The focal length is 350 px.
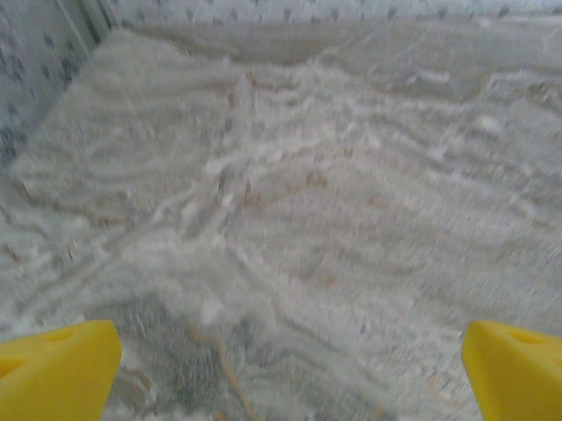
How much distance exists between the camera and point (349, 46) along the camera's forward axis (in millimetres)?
332

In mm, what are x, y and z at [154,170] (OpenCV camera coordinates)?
(-96, -30, 251)

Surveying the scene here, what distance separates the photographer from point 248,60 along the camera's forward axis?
33.1 centimetres

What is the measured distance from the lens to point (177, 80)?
31.8 centimetres

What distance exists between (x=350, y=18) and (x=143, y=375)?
0.375 metres

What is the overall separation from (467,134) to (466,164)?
0.101 feet

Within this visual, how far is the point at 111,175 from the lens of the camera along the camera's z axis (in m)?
0.251

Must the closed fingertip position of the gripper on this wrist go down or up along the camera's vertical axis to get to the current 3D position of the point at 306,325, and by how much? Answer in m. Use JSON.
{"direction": "down", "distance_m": 0.024}

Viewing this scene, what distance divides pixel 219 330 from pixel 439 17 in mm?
372

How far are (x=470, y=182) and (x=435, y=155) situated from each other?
0.101ft

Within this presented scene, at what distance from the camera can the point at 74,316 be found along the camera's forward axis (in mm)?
189

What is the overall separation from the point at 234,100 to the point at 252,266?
0.523ft

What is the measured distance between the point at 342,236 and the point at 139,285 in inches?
4.81

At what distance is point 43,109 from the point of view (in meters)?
0.344

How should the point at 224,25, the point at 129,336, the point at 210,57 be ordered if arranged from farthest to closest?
1. the point at 224,25
2. the point at 210,57
3. the point at 129,336

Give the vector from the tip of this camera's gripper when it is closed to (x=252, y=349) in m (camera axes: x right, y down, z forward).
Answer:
(-0.018, 0.035, 0.080)

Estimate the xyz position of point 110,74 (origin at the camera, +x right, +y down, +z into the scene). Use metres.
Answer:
(-0.170, -0.134, 0.332)

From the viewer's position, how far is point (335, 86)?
0.296 metres

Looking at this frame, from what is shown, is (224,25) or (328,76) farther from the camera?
(224,25)

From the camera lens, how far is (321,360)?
16.7 centimetres

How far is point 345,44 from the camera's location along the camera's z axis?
1.103ft

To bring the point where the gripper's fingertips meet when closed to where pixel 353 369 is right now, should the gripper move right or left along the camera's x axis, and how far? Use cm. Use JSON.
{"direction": "right", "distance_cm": 3.1}

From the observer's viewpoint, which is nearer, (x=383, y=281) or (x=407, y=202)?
(x=383, y=281)

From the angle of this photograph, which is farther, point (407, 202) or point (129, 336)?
point (407, 202)

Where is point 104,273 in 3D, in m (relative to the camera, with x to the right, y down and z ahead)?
(-0.108, 0.037, 0.203)

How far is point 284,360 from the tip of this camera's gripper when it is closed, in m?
0.085

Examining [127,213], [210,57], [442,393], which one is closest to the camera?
[442,393]
